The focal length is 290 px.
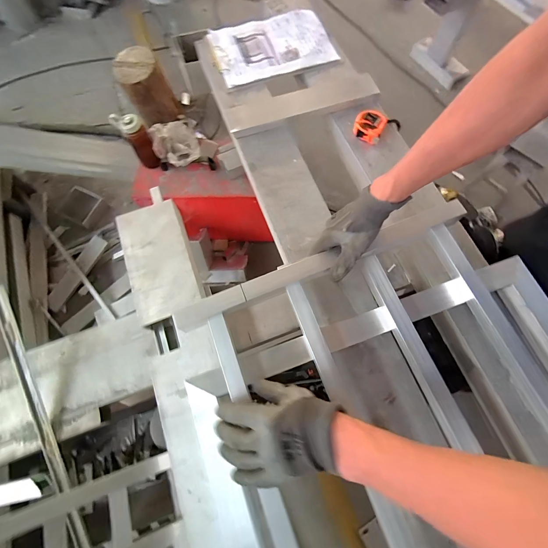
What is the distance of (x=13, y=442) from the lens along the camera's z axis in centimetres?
52.3

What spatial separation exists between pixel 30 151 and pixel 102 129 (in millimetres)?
482

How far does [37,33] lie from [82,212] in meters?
1.460

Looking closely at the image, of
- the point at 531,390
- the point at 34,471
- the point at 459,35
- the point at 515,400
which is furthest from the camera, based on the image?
the point at 459,35

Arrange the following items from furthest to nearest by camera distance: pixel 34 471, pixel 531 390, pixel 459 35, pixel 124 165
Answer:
pixel 459 35 → pixel 124 165 → pixel 34 471 → pixel 531 390

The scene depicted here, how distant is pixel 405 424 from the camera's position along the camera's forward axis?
0.452 metres

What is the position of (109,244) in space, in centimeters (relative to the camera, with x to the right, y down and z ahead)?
(-75.4, -13.4, 133.0)

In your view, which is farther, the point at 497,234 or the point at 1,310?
the point at 497,234

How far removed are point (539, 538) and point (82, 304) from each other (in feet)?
4.917

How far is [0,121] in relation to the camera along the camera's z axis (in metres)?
1.555

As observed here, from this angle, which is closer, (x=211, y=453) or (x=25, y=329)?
(x=211, y=453)

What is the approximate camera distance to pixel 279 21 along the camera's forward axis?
766 mm

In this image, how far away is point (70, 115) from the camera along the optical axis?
1.587 metres

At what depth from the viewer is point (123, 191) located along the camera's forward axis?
1405 mm

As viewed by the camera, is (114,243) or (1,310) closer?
(1,310)

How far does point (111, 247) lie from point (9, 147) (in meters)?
0.521

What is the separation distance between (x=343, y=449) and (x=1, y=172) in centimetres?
173.1

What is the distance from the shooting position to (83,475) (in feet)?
2.071

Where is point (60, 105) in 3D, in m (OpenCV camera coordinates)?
(-1.181, -0.934, 1.607)

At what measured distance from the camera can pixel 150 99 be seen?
4.645ft

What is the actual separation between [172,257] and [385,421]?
0.472 metres

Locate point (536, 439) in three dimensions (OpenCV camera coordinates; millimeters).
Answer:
(407, 257, 449)

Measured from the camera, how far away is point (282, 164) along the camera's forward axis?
2.088 feet
